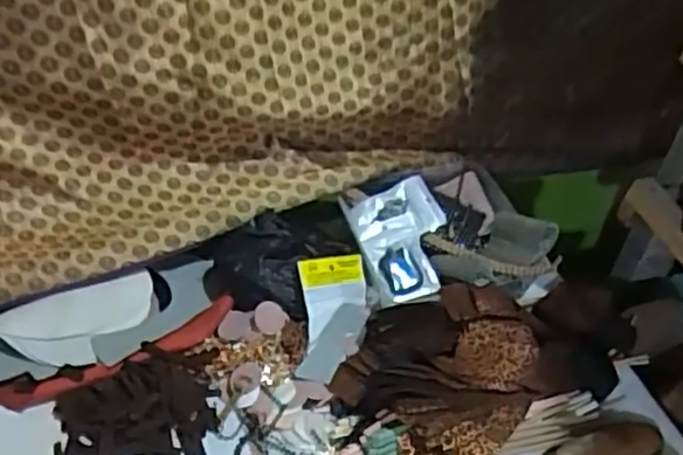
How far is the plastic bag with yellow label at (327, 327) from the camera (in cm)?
78.0
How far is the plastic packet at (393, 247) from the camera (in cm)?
84.7
